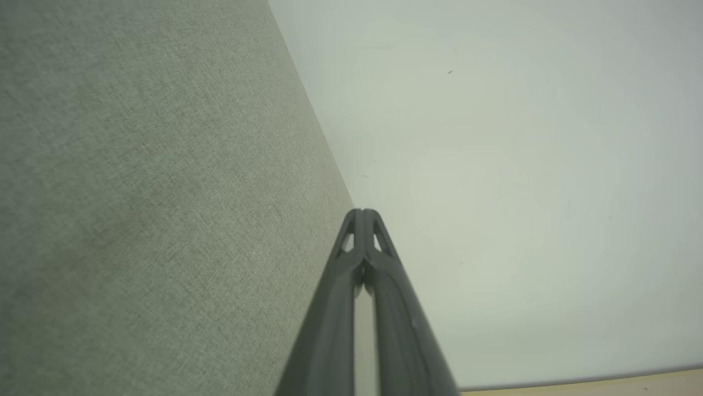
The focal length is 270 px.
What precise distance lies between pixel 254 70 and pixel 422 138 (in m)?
0.443

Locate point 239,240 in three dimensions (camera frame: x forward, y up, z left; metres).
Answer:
(0.197, -0.024, 0.084)

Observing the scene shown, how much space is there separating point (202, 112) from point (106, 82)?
0.061m

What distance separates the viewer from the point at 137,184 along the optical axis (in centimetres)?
13.9

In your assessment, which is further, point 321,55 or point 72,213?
point 321,55

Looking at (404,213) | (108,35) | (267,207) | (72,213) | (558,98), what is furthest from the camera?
(404,213)

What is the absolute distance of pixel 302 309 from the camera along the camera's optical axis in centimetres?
25.2

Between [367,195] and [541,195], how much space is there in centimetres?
40.8

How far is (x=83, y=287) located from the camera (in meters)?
0.110

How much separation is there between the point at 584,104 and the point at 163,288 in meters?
0.680

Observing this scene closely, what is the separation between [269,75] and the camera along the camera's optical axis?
30.8 centimetres

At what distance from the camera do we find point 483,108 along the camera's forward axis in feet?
1.902

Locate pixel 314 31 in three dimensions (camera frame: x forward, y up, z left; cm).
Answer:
(52.4, 35.5, 7.7)

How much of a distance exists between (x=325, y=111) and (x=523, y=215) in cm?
52.1

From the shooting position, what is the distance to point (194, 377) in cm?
14.8

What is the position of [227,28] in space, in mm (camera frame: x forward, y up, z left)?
(243, 169, 118)

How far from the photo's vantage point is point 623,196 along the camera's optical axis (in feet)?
1.783

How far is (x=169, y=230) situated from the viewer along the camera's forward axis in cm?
15.1

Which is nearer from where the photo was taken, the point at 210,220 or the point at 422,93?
the point at 210,220

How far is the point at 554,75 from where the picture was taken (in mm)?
481

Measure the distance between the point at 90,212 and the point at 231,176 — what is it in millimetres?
93

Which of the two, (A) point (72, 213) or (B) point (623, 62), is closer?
(A) point (72, 213)

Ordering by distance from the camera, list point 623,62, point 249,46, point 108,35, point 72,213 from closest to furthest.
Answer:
point 72,213, point 108,35, point 249,46, point 623,62
